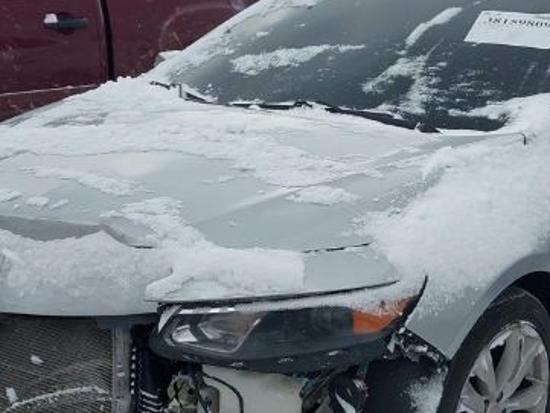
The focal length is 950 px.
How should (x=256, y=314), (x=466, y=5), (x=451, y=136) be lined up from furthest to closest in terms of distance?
1. (x=466, y=5)
2. (x=451, y=136)
3. (x=256, y=314)

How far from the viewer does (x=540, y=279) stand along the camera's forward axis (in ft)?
9.09

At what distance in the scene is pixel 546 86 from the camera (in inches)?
122

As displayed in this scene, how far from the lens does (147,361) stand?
2.34 m

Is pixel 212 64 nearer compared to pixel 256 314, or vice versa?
pixel 256 314

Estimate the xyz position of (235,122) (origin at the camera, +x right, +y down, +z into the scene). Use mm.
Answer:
(-130, -277, 3198)

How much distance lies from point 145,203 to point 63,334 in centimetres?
39

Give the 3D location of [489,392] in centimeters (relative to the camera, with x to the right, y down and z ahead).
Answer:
(60, 52, 261)

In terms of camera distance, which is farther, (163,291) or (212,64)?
(212,64)

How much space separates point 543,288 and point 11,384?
1544 mm

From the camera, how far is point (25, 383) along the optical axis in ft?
8.39

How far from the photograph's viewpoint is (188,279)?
2.20 m

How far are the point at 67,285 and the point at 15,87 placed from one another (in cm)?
318

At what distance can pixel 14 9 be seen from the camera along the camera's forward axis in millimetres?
5241

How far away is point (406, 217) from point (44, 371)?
102 centimetres

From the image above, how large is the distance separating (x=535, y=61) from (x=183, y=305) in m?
1.64

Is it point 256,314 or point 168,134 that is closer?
point 256,314

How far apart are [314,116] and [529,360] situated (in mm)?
1079

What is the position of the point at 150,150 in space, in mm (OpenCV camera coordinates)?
(-378, -170, 2937)

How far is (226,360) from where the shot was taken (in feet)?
7.13

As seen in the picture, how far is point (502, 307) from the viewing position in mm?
2557

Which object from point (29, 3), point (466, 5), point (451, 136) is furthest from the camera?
point (29, 3)

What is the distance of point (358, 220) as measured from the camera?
2391 millimetres
